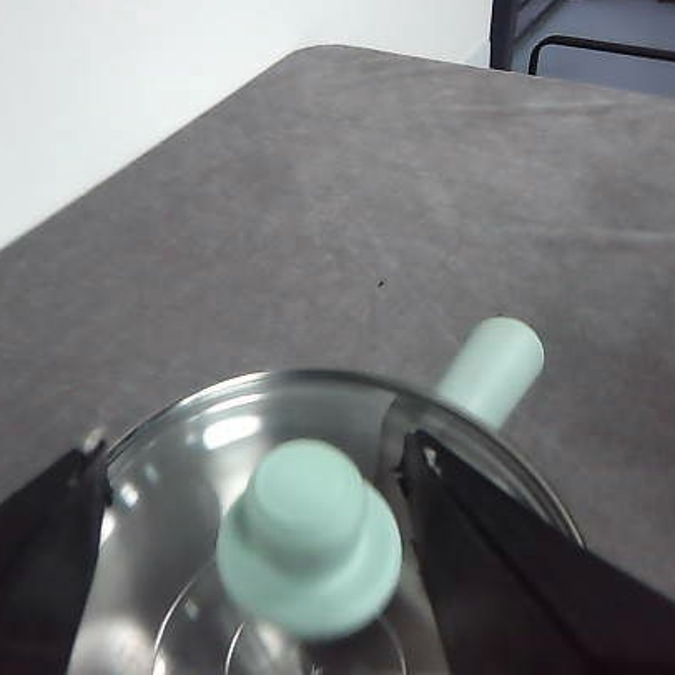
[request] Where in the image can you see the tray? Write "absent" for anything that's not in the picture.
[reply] absent
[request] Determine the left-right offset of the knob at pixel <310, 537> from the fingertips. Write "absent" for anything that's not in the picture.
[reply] right: 1.3cm
